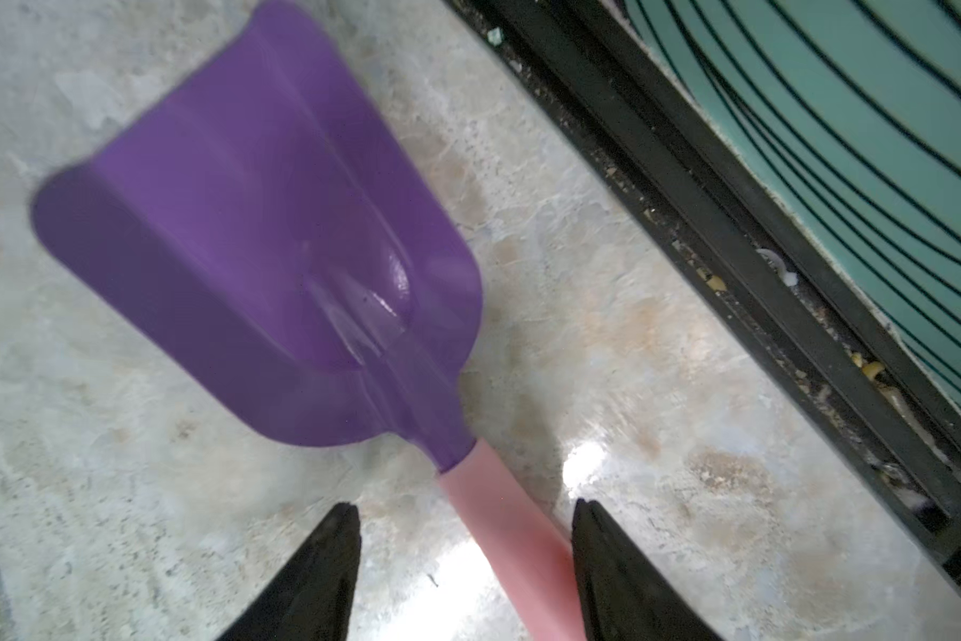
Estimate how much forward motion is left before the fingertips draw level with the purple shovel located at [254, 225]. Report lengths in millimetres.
34 millimetres

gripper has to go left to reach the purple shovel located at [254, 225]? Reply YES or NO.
YES

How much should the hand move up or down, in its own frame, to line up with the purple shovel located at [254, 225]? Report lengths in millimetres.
up by 65 millimetres

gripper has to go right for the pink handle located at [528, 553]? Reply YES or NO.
YES

